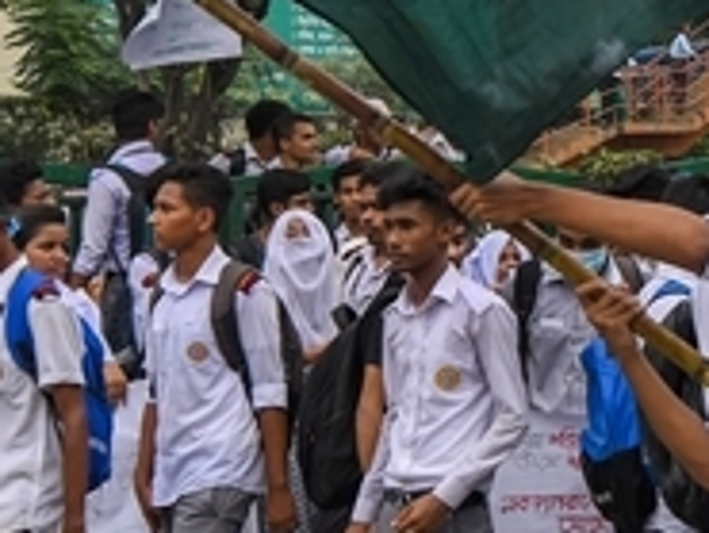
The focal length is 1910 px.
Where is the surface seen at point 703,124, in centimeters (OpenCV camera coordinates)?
(404, -164, 2188)

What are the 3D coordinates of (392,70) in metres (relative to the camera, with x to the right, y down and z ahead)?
(0.06, -0.32, 3.13)

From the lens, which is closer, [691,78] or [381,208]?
[381,208]

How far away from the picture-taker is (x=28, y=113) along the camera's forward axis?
71.5 feet

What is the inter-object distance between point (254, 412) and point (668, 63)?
17.3m

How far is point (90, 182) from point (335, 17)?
5.54 m

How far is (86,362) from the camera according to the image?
557 centimetres

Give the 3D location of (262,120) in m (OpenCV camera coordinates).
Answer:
(-0.43, -0.69, 9.12)

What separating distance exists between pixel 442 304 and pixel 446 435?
0.37 m

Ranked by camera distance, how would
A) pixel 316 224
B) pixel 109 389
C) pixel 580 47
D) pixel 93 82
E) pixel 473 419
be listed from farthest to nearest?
pixel 93 82
pixel 316 224
pixel 109 389
pixel 473 419
pixel 580 47

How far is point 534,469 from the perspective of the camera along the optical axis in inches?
239

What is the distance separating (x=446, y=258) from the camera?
17.8ft

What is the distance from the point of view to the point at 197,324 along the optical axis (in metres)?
6.13

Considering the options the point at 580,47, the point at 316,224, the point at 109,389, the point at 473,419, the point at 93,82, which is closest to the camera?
the point at 580,47

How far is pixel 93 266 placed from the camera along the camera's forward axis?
8.40m

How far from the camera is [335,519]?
21.3ft

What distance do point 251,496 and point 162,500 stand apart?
0.90 feet

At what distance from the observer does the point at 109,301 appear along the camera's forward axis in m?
7.75

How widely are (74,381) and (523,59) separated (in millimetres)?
2574

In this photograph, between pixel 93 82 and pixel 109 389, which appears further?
pixel 93 82

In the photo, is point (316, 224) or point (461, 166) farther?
point (316, 224)

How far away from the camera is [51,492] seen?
541 cm

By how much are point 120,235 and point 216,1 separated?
5300 millimetres
